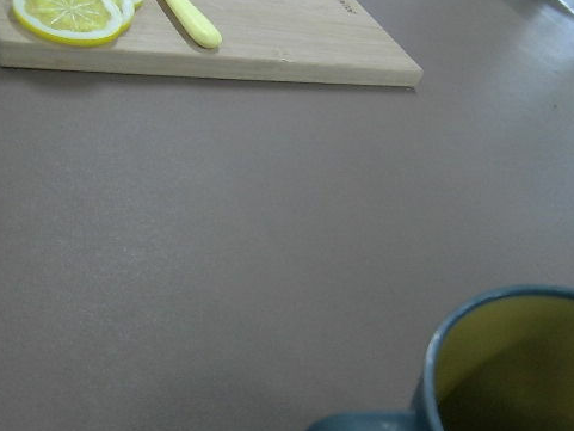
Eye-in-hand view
Q: Tell me the distance from the viewpoint to the surface at (283, 54).
(A) 85.3 cm (B) 39.1 cm
A: B
Q: Find the distance between the surface at (87, 327) and the camera.
(A) 30.7 cm (B) 20.9 cm
A: B
Q: Which one is deeper in the image, the surface at (516, 279) or the surface at (528, 87)?
(A) the surface at (516, 279) (B) the surface at (528, 87)
A: B
Q: How far does the camera sit from the surface at (285, 254)?
(A) 14.7 cm (B) 52.8 cm (C) 27.8 cm
A: C
Q: What distance is there between the surface at (133, 123) and the surface at (528, 87)?
(A) 32.1 cm (B) 45.4 cm
A: B
Q: Give me the depth of the surface at (230, 331).
(A) 23.4 cm (B) 44.3 cm
A: A
